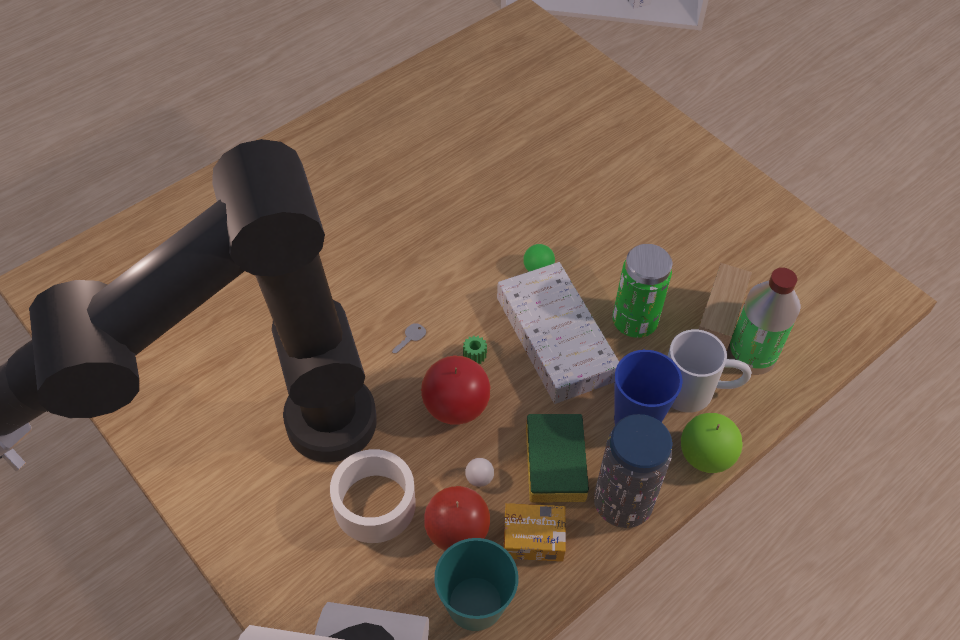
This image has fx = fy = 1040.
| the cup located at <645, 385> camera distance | 1.3 m |
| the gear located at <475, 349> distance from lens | 1.3 m |
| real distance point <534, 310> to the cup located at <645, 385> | 0.2 m |
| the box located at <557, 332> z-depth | 1.3 m |
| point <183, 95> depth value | 2.8 m |
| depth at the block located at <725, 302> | 1.3 m |
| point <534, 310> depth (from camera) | 1.3 m |
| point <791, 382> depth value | 1.3 m |
